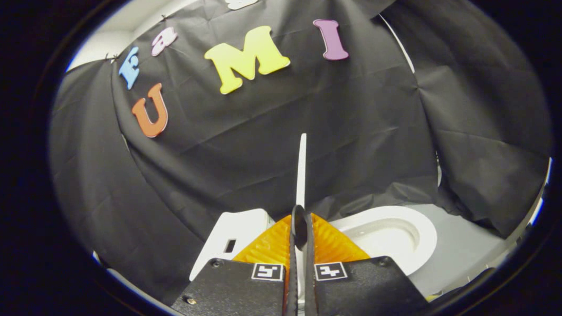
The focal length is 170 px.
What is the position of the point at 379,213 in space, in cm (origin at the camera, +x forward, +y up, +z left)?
(49.8, -23.5, -34.0)

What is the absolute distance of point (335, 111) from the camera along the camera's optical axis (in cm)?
89.6

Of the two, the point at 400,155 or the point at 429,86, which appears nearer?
the point at 429,86

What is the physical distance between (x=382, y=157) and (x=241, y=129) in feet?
2.99

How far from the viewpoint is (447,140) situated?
1.923 feet

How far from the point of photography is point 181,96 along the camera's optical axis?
81.6cm

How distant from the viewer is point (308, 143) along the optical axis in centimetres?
97.8

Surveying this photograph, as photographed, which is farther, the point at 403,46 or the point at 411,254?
the point at 403,46

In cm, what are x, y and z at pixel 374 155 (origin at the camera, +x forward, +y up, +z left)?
(99.9, 1.4, -61.4)

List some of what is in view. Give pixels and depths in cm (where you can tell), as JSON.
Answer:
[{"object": "white toilet tank", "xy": [235, 237], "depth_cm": 44.3}, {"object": "grey floor", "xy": [467, 253]}, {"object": "white toilet lid", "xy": [302, 169]}, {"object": "open white toilet bowl", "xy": [390, 232], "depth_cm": 45.3}]

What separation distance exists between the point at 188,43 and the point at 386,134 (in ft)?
4.66

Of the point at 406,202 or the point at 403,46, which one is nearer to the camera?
the point at 403,46

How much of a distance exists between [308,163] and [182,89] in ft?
3.09

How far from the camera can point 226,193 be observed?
112.1cm

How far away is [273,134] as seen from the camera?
0.94 m

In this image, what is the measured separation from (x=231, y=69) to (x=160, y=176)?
0.98 m

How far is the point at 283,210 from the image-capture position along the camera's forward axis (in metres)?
1.19

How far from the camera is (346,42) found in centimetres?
70.1
